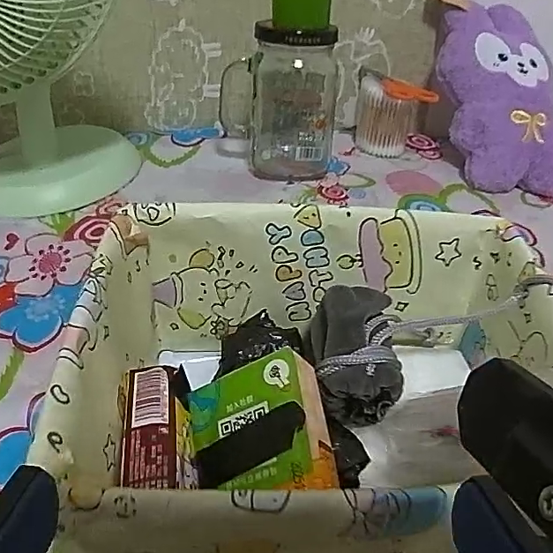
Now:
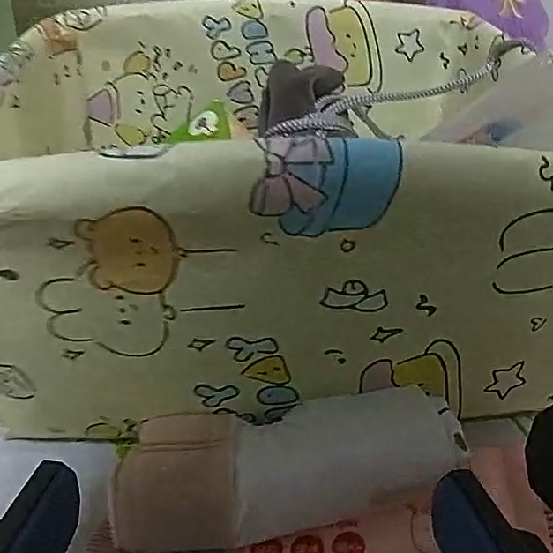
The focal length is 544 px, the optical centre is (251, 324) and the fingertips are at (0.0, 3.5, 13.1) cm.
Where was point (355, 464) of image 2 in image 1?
out of view
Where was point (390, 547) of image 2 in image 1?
out of view
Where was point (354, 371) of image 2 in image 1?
out of view
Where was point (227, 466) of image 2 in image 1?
out of view
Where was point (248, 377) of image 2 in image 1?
out of view
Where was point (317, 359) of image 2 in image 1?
out of view
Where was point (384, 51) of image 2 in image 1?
[425, 258]
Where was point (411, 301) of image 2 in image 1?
out of view
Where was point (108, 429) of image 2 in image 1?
out of view
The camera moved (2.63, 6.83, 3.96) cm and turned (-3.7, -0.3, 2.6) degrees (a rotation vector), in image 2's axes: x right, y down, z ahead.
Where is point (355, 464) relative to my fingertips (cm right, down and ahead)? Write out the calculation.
In image 1: out of view, so can't triangulate
Estimated depth ≈ 13.1 cm
Right of the camera ≈ 2.6 cm
Down from the camera ≈ 3.5 cm
From the fingertips = (right, down, depth) − fingertips = (2.6, 3.5, 13.1) − (0.0, 3.5, 13.1) = (2.6, 0.0, 0.0) cm
Between the fingers? maybe
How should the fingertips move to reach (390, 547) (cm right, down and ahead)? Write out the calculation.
In image 1: out of view, so can't triangulate
Estimated depth ≈ 13.1 cm
Right of the camera ≈ 3.6 cm
Down from the camera ≈ 5.8 cm
From the fingertips = (right, down, depth) − fingertips = (3.6, 5.8, 13.1) − (0.0, 3.5, 13.1) = (3.6, 2.3, 0.0) cm
Between the fingers? no
